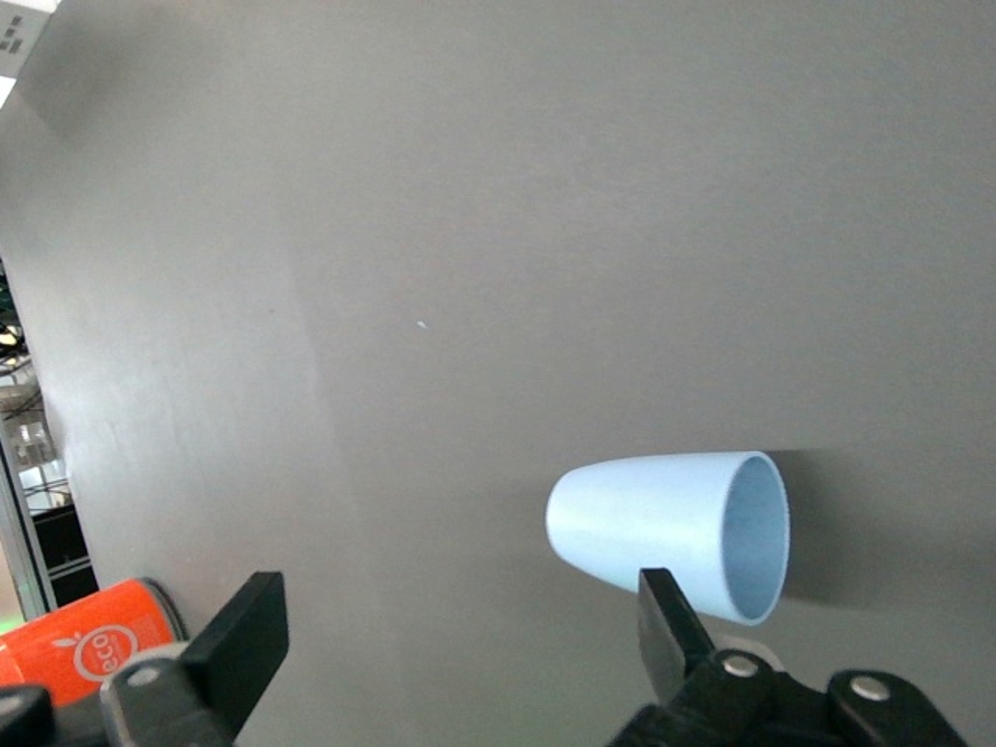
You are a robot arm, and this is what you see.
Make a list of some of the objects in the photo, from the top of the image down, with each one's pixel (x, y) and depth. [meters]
light blue plastic cup: [718, 522]; 0.252 m
orange can: [69, 651]; 0.724 m

